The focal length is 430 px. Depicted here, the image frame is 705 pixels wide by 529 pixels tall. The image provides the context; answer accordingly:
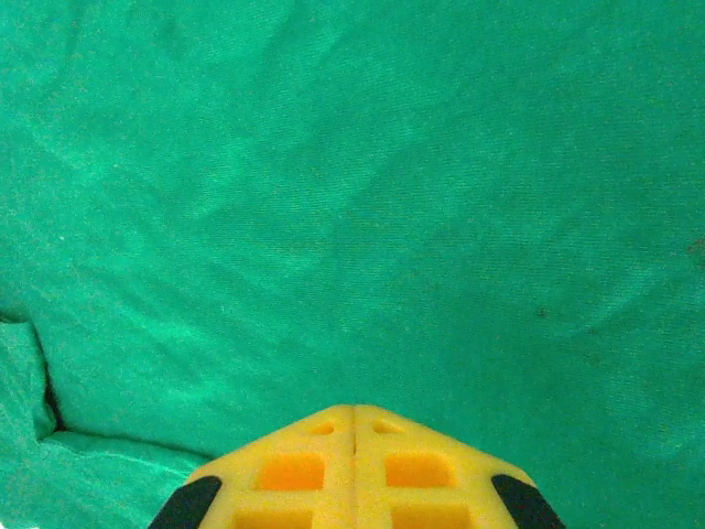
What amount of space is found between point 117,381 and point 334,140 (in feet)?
0.56

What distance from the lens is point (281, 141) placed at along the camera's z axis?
0.13 meters

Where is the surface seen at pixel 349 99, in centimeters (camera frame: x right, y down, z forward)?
(0.1, -4.4, 11.5)

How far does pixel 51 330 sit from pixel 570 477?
0.26 meters

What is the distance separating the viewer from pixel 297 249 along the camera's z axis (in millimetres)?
136

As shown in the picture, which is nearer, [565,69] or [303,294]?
[565,69]

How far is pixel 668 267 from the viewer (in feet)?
0.28

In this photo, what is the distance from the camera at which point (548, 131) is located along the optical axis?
92 millimetres

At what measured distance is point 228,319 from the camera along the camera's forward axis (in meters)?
0.16

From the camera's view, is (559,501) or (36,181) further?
(36,181)

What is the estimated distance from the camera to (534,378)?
0.11 meters

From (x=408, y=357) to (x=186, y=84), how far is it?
0.374 ft

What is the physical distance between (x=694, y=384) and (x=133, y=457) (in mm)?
229

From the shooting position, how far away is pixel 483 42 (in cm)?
9.4

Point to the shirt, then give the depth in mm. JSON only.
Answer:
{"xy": [353, 198], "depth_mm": 121}

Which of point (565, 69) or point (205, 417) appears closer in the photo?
point (565, 69)

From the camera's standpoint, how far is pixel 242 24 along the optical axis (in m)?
0.13

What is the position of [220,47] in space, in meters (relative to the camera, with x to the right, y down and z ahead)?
(-0.039, -0.067, 0.132)
